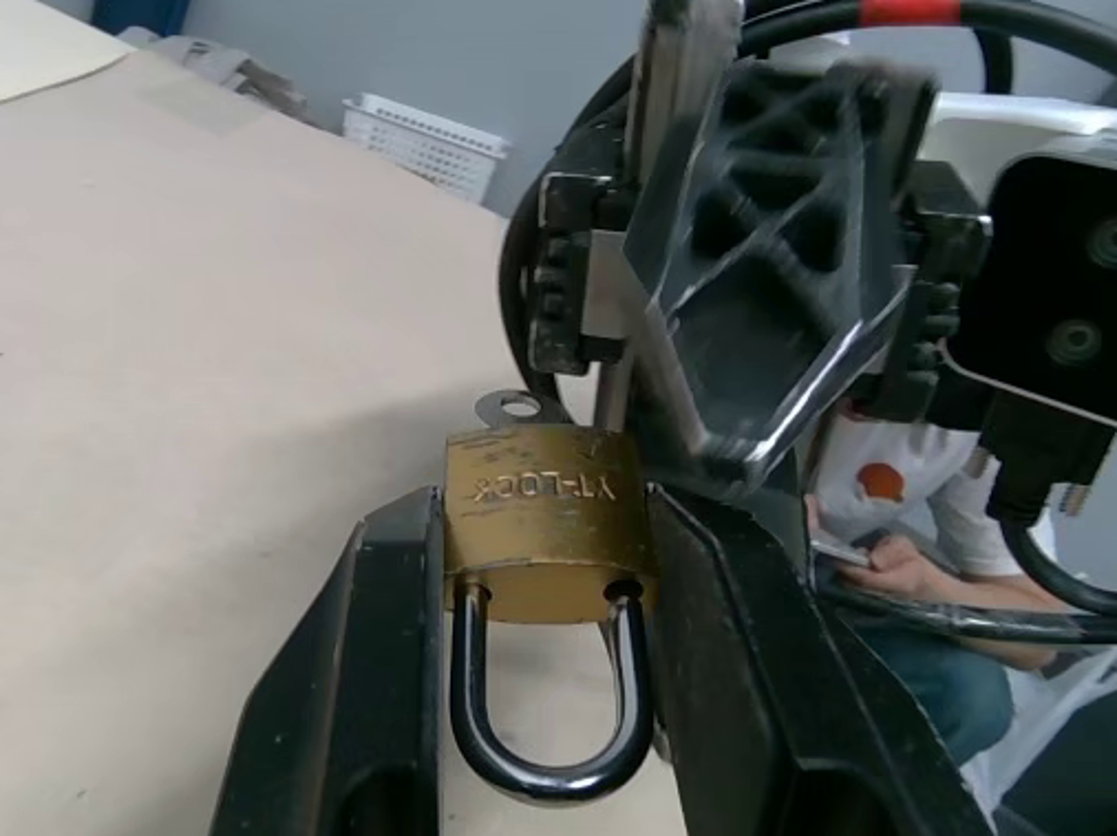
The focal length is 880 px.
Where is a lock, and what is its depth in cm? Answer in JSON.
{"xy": [546, 508], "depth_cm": 10.2}
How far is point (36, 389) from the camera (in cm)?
25.5
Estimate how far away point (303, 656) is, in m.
0.074
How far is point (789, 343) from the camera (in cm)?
8.0
